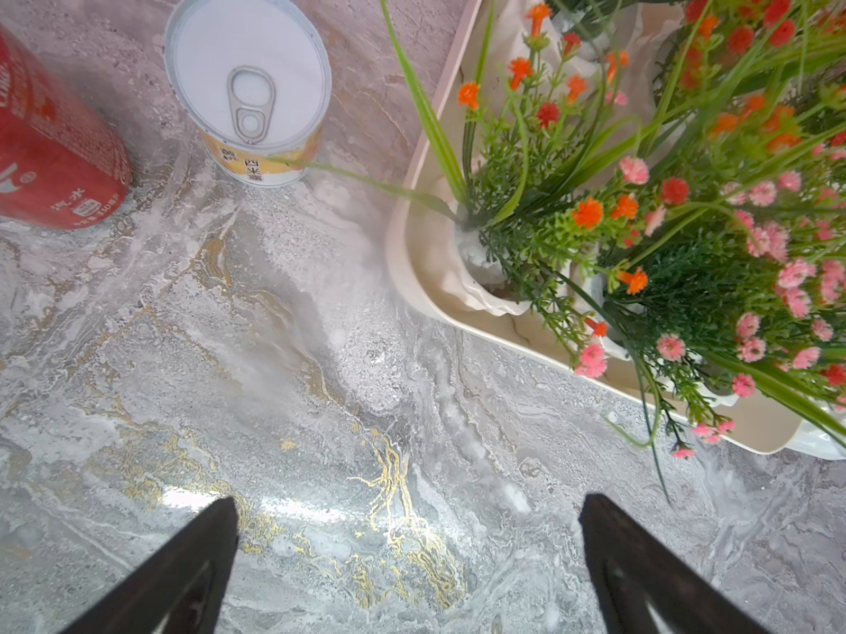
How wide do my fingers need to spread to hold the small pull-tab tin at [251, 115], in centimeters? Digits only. 1.9
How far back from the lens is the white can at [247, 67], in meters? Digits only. 0.172
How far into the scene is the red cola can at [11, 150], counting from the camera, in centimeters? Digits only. 12.4
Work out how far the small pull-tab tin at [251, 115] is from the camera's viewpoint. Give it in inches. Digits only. 6.9
